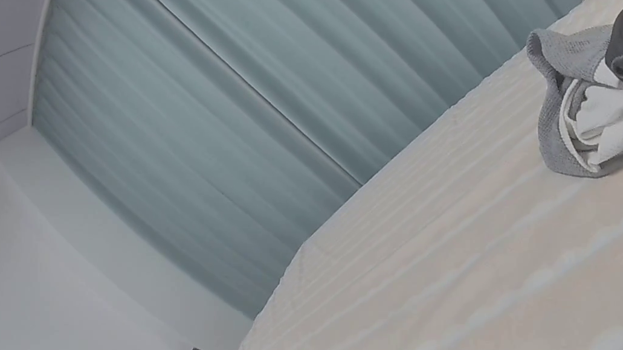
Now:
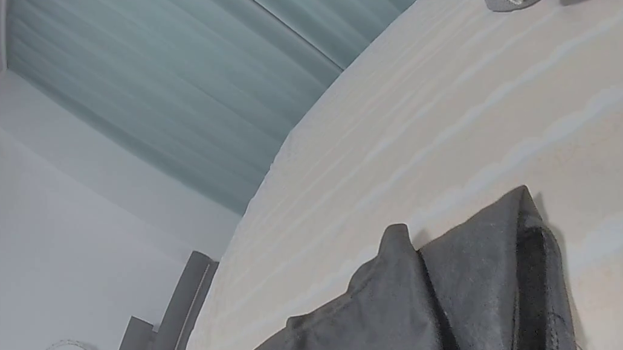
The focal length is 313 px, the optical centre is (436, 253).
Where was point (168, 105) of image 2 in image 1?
[185, 199]
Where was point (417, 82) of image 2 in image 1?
[461, 258]
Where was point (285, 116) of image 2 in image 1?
[300, 224]
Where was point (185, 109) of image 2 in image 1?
[200, 206]
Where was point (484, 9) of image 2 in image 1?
[541, 164]
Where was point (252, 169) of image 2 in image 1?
[263, 273]
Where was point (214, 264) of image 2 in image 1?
out of view
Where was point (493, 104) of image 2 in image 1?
out of view
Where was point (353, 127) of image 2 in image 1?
[377, 289]
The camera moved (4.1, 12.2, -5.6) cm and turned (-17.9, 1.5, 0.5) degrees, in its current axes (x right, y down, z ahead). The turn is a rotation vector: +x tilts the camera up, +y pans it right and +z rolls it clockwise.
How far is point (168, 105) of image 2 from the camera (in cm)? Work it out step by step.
Same point in image 1: (185, 199)
Lens distortion: too large to triangulate
Depth by eye ≈ 149.6 cm
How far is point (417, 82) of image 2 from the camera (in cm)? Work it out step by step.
Same point in image 1: (461, 258)
Lens distortion: too large to triangulate
Depth by eye ≈ 36.8 cm
